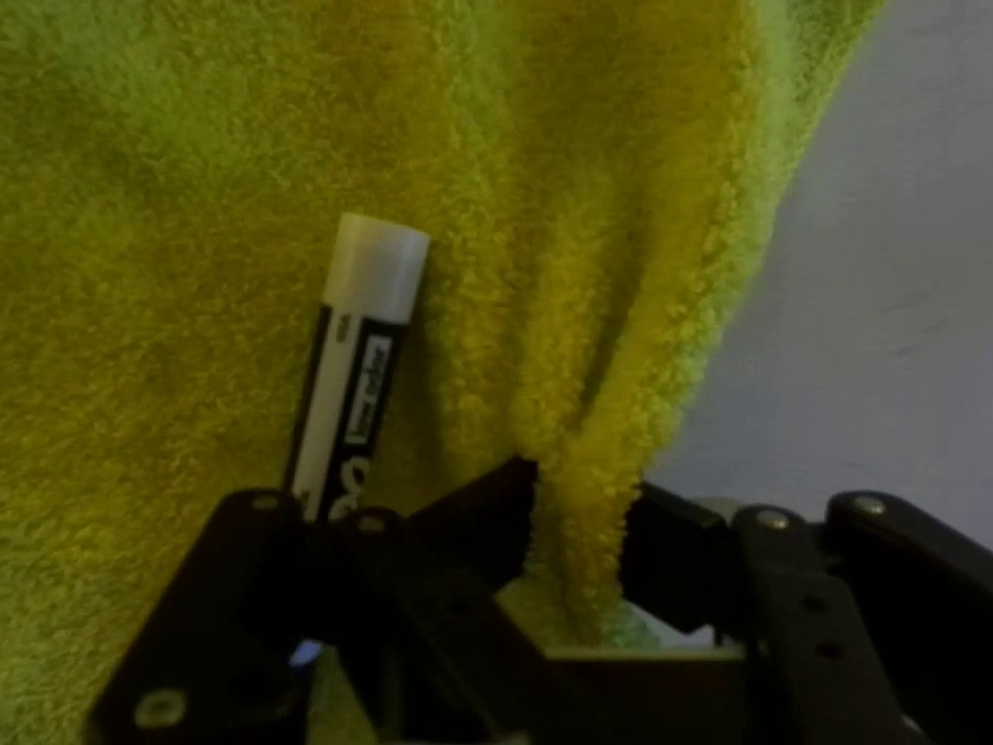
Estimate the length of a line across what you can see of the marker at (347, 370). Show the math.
Physical size ~ 1.5 cm
Opposite edges: (310, 362), (389, 380)
Size in pixels = sqrt((389 - 310)**2 + (380 - 362)**2) = 81 px
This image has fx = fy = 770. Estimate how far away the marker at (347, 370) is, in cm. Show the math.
Distance from the camera = focal length * physical size / size in pixels = 770 * 1.5 / 81 = 14.3 cm
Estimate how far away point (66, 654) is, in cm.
15.4
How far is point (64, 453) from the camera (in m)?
0.151
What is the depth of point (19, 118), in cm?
14.1
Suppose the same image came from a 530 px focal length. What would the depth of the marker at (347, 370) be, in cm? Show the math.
Distance from the camera = focal length * physical size / size in pixels = 530 * 1.5 / 81 = 9.8 cm
